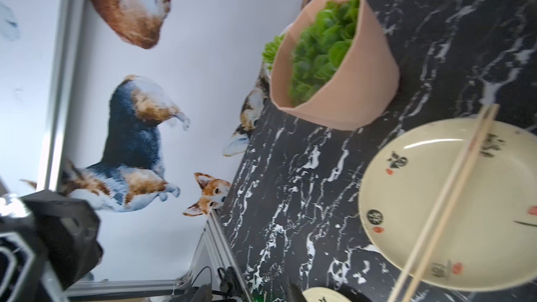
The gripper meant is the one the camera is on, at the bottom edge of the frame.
The move that takes the tool tip to the plant pot at [358, 93], in its own frame, is 12 centimeters to the right, 6 centimeters up and 18 centimeters forward.
To center on the round cream printed plate at [488, 240], the arm must translate right.
Counting only the direction the gripper points, the round cream printed plate at [488, 240] is ahead of the jaw tips by 7 centimeters.
